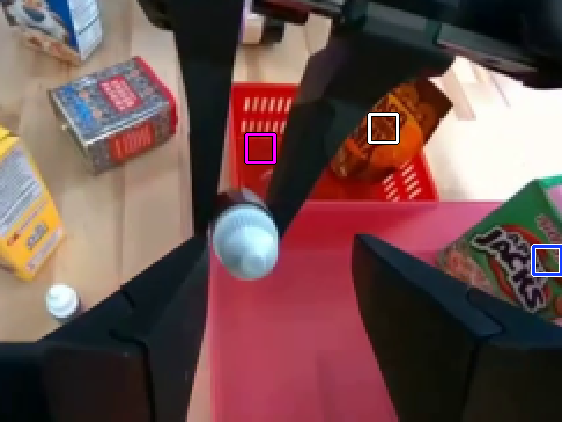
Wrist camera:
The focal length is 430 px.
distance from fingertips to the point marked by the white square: 10 in
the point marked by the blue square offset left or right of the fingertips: right by 6 in
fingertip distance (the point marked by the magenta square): 11 in
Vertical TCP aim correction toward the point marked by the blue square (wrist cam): down
